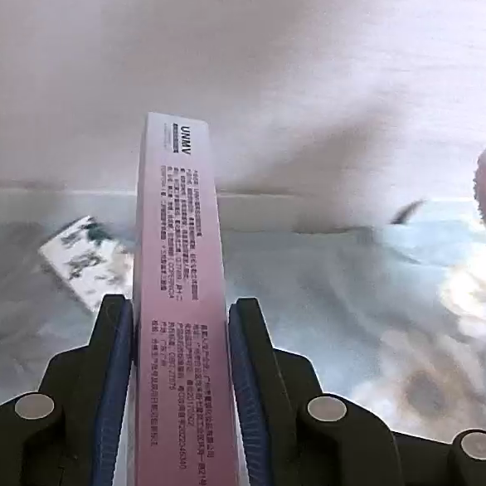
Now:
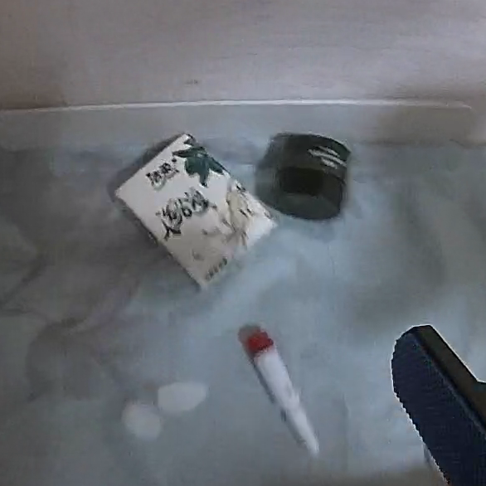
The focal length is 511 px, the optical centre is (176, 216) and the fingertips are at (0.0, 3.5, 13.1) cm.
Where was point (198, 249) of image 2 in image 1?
[91, 287]
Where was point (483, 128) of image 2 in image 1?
[317, 221]
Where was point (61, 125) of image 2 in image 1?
[6, 203]
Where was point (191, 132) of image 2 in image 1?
[93, 214]
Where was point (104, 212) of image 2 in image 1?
[30, 267]
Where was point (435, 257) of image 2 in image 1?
[270, 309]
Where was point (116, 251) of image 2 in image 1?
[36, 293]
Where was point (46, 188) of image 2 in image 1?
out of view
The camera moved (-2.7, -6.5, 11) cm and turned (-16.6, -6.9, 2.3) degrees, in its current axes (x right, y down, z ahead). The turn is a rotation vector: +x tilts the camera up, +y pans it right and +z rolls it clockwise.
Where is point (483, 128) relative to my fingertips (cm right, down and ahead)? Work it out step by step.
In image 1: (317, 221)
Lens distortion: too large to triangulate
Depth ≈ 28.2 cm
Right of the camera ≈ 19.7 cm
Down from the camera ≈ -5.6 cm
Offset = (right, down, depth) - fingertips = (19.7, -5.6, 28.2) - (0.0, 3.5, 13.1) = (19.7, -9.1, 15.1) cm
Between the fingers? no
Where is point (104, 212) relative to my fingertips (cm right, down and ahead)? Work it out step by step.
In image 1: (30, 267)
Lens distortion: small
Corrected for the turn = (30, 267) rotated by (16.6, 6.9, -2.3) degrees = (93, 123)
Parallax in y = 123 - 212 = -89 px
Pixels from centre = 123 - 216 = -93 px
Depth = (focal length * move down - pixels from centre * move ahead) / parallax = (511 * (-6.5) - (-93) * 11) / (-89) = (-3321.5 - (-1023)) / (-89) = -2298.5 / (-89) = 25.8 cm
Right of the camera = (x - centre x) * depth / focal length = (104 - 176) * 25.8 / 511 = -3.6 cm
Down from the camera = (y - centre y) * depth / focal length = (212 - 216) * 25.8 / 511 = -0.2 cm
Offset = (right, down, depth) - fingertips = (-3.6, -0.2, 25.8) - (0.0, 3.5, 13.1) = (-3.6, -3.7, 12.7) cm
Between the fingers? no
